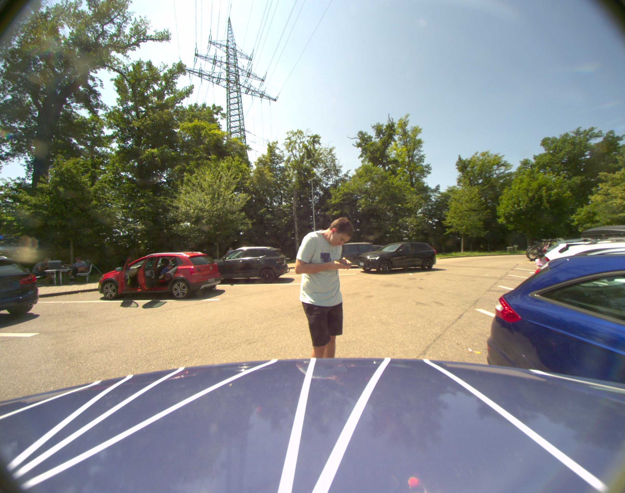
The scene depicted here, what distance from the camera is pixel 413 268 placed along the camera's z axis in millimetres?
12072

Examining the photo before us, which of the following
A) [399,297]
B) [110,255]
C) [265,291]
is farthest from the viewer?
[110,255]

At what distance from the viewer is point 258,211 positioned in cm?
2328

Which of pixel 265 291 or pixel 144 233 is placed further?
pixel 144 233

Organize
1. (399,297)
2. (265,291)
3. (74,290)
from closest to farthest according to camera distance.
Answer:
(399,297) → (265,291) → (74,290)

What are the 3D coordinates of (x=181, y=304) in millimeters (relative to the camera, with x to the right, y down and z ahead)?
(-4073, 1704, 6761)

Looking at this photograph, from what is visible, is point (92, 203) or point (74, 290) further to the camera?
point (92, 203)

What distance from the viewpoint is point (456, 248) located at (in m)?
36.8

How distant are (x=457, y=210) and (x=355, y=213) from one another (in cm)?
1262

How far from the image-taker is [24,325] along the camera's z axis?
5.31 meters

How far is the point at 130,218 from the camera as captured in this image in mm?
19591

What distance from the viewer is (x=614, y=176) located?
46.9 feet

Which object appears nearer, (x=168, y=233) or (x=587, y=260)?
(x=587, y=260)

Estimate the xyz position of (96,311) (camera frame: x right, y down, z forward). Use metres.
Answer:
(-6.20, 1.80, 6.27)

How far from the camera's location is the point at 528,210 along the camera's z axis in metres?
24.2

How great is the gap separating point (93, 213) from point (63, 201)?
3.99 ft

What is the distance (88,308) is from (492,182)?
163 feet

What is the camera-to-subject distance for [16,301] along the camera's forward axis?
5.19 metres

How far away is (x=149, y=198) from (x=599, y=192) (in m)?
35.1

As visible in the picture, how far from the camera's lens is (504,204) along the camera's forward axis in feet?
89.4

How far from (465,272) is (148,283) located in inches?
569

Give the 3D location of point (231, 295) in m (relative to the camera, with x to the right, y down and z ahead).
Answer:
(-2.93, 1.67, 7.82)

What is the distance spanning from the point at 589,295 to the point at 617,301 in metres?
0.14
